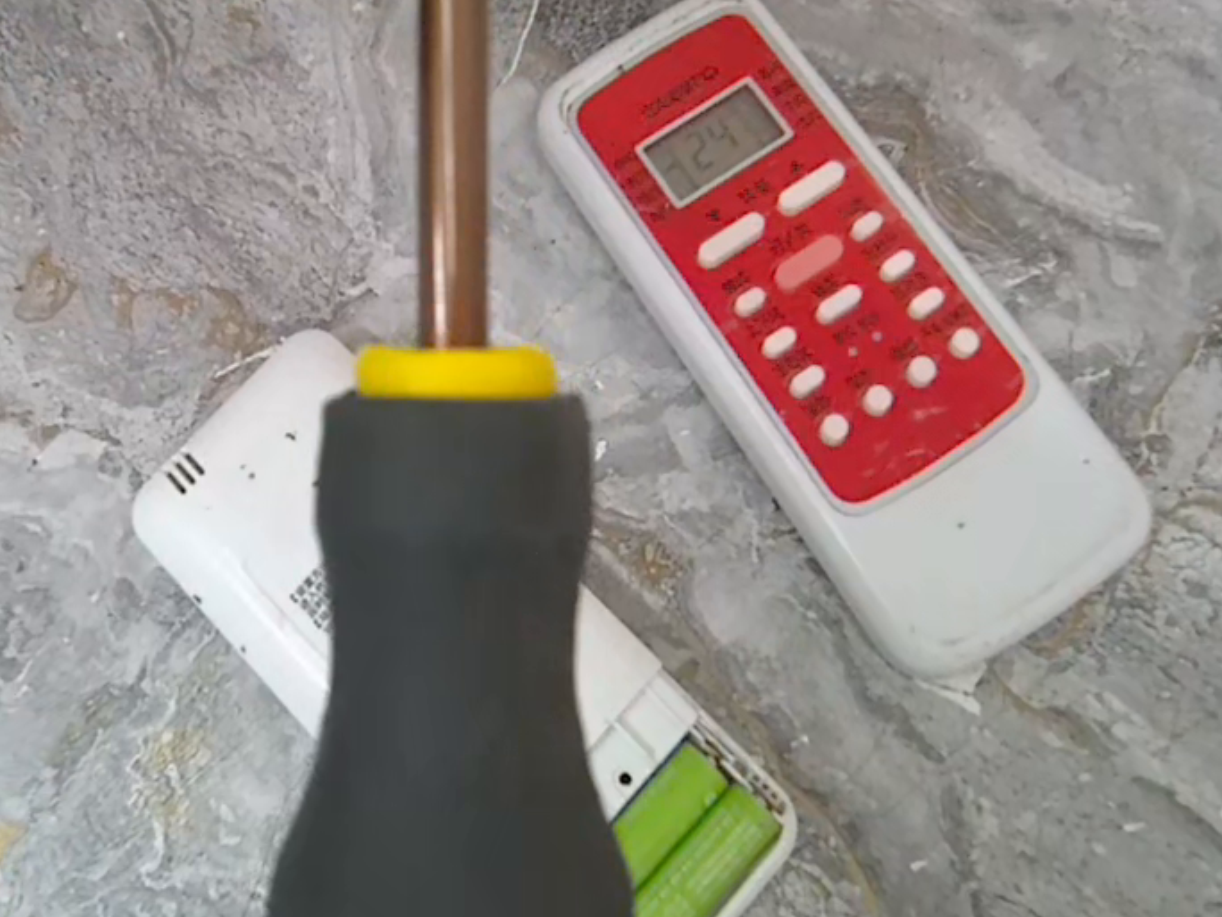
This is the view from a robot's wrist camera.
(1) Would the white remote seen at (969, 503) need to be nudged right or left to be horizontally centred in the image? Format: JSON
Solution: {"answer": "left"}
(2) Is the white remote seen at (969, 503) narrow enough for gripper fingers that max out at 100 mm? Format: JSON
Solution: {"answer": true}
